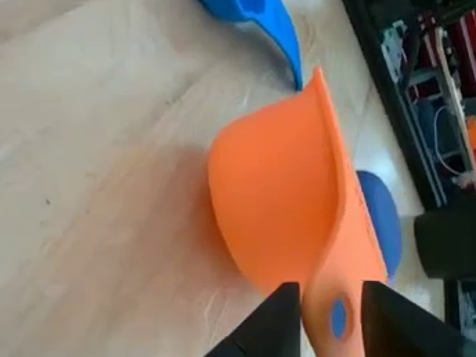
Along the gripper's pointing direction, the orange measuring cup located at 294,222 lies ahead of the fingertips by 3.7 cm.
